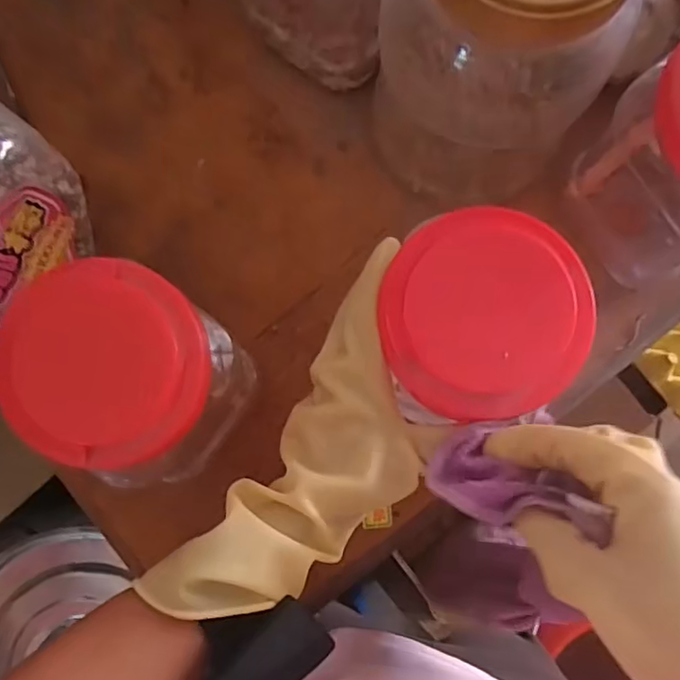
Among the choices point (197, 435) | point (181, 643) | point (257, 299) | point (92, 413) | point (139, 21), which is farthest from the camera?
point (139, 21)

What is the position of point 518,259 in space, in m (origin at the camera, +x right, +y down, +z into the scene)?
(0.095, -0.040, 0.326)

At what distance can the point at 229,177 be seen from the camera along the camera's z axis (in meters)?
0.504

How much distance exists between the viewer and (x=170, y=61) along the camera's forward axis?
20.90 inches

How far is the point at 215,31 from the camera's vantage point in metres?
0.531

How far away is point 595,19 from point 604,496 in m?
0.247

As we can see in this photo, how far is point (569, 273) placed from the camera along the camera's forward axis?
1.077 feet

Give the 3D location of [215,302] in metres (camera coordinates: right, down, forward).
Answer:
(-0.099, -0.027, 0.478)

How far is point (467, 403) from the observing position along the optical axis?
0.314 m

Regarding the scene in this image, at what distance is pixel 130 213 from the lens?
1.612 feet

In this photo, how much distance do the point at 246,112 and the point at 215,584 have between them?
1.254 feet

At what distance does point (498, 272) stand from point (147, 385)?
0.197 metres

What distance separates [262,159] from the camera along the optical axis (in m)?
0.506

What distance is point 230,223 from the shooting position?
495 millimetres

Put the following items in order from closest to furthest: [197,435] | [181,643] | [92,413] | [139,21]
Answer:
[181,643]
[92,413]
[197,435]
[139,21]

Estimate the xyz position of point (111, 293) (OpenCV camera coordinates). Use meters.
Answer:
(-0.123, -0.023, 0.327)

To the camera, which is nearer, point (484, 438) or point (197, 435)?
point (484, 438)

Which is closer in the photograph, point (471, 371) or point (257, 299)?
point (471, 371)

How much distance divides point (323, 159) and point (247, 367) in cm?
18.2

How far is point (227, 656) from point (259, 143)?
39.0 centimetres

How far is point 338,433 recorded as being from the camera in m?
0.325

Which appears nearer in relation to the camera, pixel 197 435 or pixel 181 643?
pixel 181 643

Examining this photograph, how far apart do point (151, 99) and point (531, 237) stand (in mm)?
352
